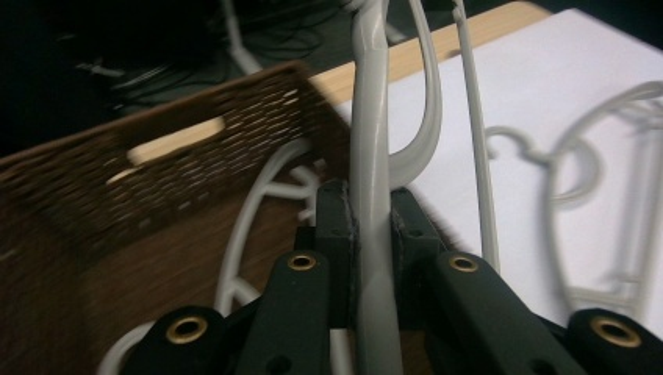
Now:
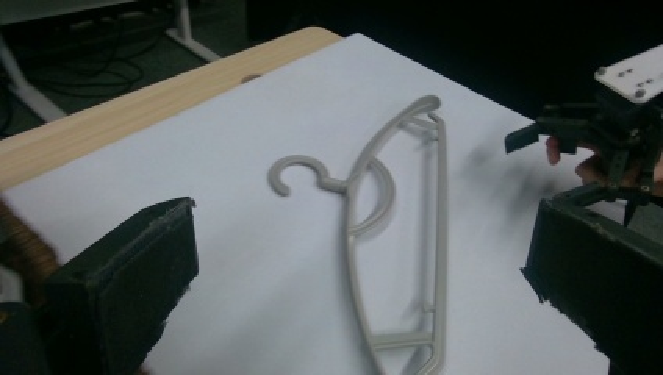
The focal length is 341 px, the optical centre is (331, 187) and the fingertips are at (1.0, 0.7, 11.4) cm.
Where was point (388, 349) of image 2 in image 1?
[583, 300]
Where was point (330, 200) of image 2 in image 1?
[533, 169]
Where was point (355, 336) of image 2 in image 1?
[553, 283]
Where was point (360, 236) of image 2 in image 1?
[561, 205]
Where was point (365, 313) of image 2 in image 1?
[563, 268]
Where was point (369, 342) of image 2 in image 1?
[566, 290]
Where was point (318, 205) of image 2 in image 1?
[521, 171]
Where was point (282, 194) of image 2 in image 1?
[489, 157]
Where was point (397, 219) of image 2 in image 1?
[601, 197]
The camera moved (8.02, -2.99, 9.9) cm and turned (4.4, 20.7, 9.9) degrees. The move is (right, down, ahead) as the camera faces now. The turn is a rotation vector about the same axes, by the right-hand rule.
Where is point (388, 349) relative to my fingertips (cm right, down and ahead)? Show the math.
In image 1: (583, 300)
Lens distortion: small
With the camera's turn undone = (583, 300) rotated by (-4.4, -20.7, -9.9) degrees = (445, 278)
Disparity in y = 278 - 349 = -71 px
Pixels from centre = 278 - 187 = 91 px
Depth = (focal length * move down - pixels from centre * move ahead) / disparity = (341 * (-2.99) - 91 * 9.9) / (-71) = (-1019.59 - 900.9) / (-71) = -1920.49 / (-71) = 27.0 cm
Right of the camera = (x - centre x) * depth / focal length = (388 - 331) * 27.0 / 341 = 4.5 cm
Down from the camera = (y - centre y) * depth / focal length = (349 - 187) * 27.0 / 341 = 12.8 cm
Offset = (right, down, depth) - fingertips = (4.5, 12.8, 27.0) - (1.0, 0.7, 11.4) = (3.5, 12.1, 15.6) cm
Would the fingertips close on that exact spot? no
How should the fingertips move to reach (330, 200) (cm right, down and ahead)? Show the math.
In image 1: (533, 169)
Lens distortion: small
With the camera's turn undone = (533, 169) rotated by (-4.4, -20.7, -9.9) degrees = (388, 176)
Disparity in x = 388 - 330 = 58 px
Pixels from centre = 388 - 331 = 57 px
Depth = (focal length * move right - pixels from centre * move ahead) / disparity = (341 * 8.02 - 57 * 9.9) / 58 = (2734.82 - 564.3) / 58 = 2170.52 / 58 = 37.4 cm
Right of the camera = (x - centre x) * depth / focal length = (330 - 331) * 37.4 / 341 = -0.1 cm
Down from the camera = (y - centre y) * depth / focal length = (200 - 187) * 37.4 / 341 = 1.4 cm
Offset = (right, down, depth) - fingertips = (-0.1, 1.4, 37.4) - (1.0, 0.7, 11.4) = (-1.1, 0.7, 26.0) cm
Would the fingertips close on that exact spot? no
